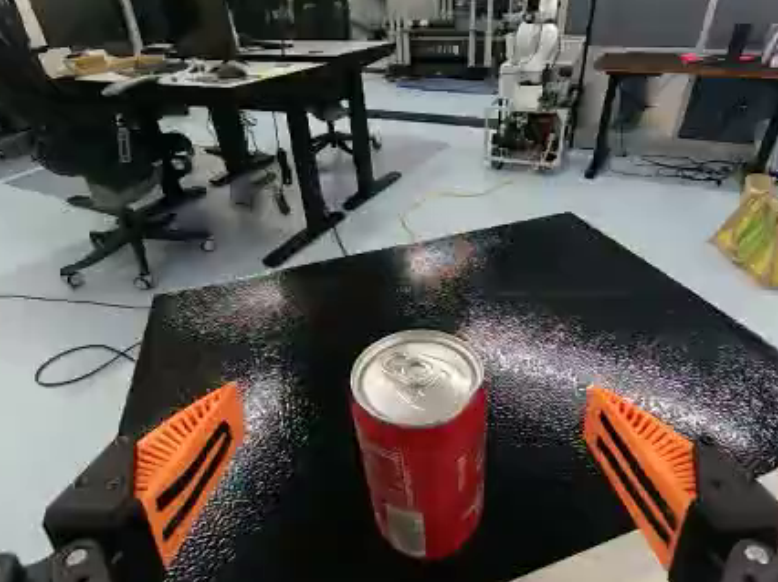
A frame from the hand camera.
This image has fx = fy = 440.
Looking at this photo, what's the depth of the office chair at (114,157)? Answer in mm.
approximately 1632 mm
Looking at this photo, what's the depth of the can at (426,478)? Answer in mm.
approximately 175 mm
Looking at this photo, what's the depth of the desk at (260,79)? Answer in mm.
approximately 1653 mm
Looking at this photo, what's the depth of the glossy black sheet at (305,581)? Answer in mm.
approximately 212 mm
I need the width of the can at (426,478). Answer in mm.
approximately 53 mm
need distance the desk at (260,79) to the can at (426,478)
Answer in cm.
approximately 184.0 cm
